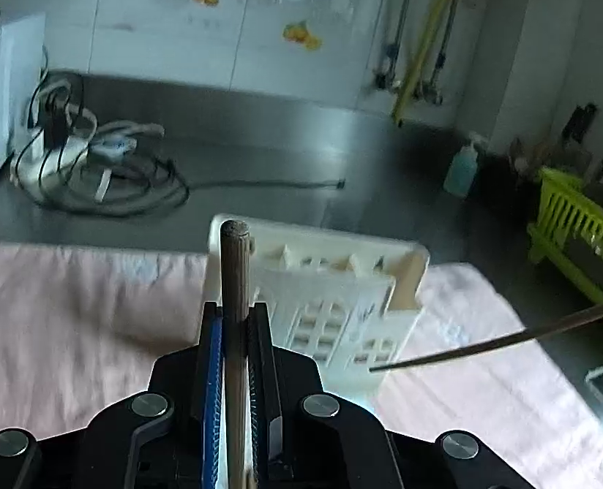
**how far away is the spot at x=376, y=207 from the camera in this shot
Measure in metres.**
0.907 metres.

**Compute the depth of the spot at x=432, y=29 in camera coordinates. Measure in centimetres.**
101.6 centimetres.

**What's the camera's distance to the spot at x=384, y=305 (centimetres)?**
36.7 centimetres.

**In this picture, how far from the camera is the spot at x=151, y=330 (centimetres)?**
43.0 centimetres.

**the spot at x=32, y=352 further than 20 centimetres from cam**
Yes.

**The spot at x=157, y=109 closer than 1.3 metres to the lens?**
Yes.

